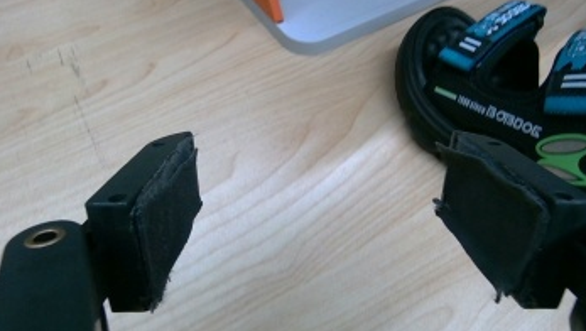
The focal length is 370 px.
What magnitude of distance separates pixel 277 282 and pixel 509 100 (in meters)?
0.146

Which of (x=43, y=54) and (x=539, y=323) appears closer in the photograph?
(x=539, y=323)

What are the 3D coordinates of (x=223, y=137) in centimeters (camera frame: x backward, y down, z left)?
(-22.6, -1.7, 4.2)

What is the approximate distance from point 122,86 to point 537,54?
0.256 metres

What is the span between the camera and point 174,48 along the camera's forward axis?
265 millimetres

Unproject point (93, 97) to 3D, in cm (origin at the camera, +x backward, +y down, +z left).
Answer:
(-23.9, -4.5, 13.0)

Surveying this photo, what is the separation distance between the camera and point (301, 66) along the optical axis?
0.260m

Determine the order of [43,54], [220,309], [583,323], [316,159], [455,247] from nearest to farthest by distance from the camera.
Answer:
[583,323], [220,309], [455,247], [316,159], [43,54]

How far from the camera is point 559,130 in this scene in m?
0.165

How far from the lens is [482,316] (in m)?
0.175

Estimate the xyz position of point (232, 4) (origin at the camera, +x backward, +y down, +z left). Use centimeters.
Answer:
(-29.4, -12.9, 4.9)

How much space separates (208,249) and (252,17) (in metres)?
0.186

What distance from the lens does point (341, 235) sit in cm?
19.5

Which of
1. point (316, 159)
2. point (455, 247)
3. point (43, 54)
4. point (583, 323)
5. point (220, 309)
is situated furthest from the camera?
point (43, 54)

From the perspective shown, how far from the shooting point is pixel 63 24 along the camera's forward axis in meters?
0.275

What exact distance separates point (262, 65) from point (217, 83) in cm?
3.5

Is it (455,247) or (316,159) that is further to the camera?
(316,159)

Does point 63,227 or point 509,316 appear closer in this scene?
point 63,227

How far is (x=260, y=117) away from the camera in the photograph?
0.770 ft

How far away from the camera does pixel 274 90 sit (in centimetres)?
24.7

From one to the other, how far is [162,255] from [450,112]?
0.177 metres

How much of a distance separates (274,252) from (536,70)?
181 millimetres

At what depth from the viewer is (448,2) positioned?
0.306 metres
